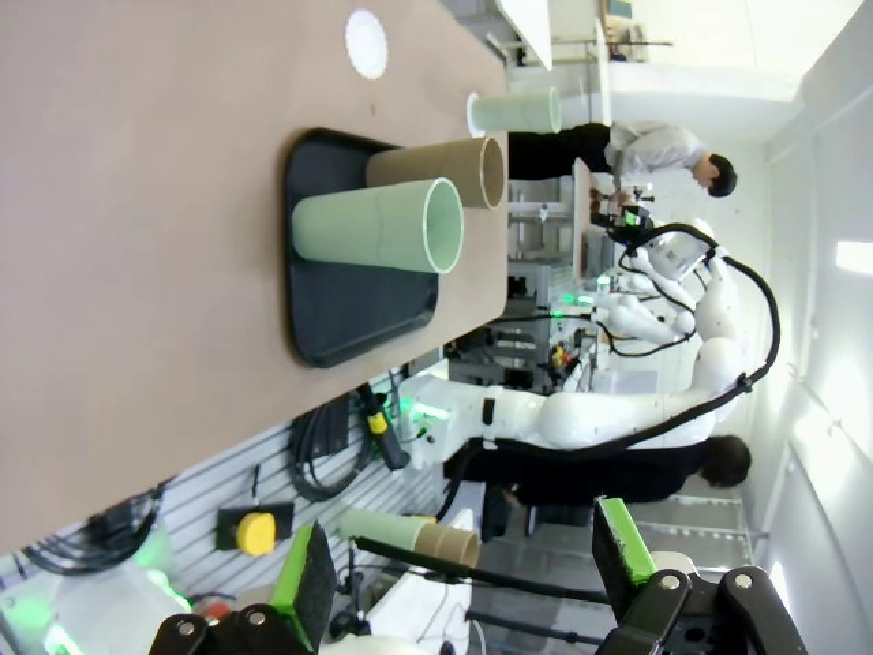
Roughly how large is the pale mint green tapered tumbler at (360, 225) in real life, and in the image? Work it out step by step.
Real span ≈ 17.1 cm
Edges: (292, 225), (463, 225)
Apparent span = 463 − 292 = 171 px
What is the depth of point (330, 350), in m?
0.57
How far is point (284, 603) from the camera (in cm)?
9.3
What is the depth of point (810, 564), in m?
2.34
